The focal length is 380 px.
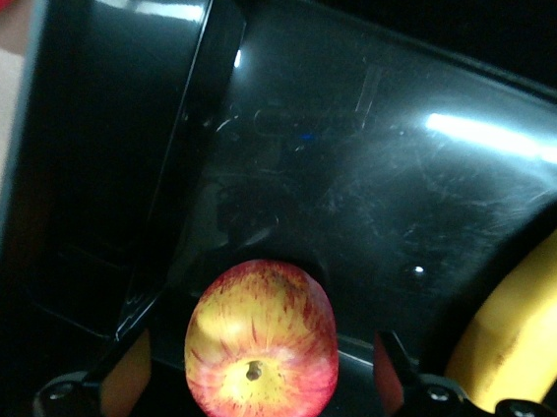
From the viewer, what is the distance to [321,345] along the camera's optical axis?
156mm

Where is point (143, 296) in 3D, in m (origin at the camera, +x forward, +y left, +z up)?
(0.228, 0.080, -0.052)

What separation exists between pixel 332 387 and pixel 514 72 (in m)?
0.168

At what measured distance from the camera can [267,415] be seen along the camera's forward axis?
158mm

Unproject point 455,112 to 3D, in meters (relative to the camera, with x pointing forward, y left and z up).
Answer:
(0.186, -0.088, 0.048)

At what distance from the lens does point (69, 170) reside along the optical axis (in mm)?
133

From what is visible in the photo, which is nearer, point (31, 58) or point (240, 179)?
point (31, 58)

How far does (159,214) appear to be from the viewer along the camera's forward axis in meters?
0.215

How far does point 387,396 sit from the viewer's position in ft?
0.427

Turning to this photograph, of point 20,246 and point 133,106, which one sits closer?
point 20,246

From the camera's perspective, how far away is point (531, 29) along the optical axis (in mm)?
143

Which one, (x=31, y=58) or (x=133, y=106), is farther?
(x=133, y=106)

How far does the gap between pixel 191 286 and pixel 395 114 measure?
0.483ft

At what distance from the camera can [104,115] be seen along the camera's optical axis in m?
0.141

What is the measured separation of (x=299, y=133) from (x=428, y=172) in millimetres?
69

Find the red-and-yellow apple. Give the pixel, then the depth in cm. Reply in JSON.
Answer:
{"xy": [261, 361], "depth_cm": 15.3}

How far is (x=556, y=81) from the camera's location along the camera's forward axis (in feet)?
0.566

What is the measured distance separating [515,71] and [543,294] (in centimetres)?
10.5
